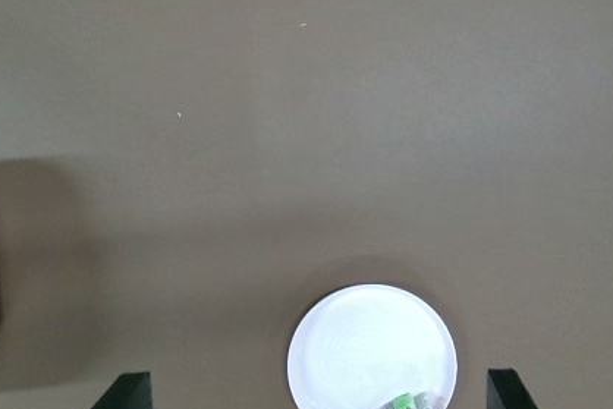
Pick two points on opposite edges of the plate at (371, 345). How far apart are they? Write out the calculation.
True span ≈ 18.4 cm
Edges: (288, 367), (456, 367)
Apparent span = 456 - 288 = 168 px
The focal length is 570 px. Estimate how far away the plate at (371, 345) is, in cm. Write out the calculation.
Distance = focal length * true span / apparent span = 570 * 18.4 / 168 = 62.4 cm
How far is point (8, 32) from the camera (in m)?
0.62
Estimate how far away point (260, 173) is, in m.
0.62
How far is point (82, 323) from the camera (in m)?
0.63
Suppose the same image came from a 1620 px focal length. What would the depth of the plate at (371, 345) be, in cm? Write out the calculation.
Distance = focal length * true span / apparent span = 1620 * 18.4 / 168 = 177.4 cm
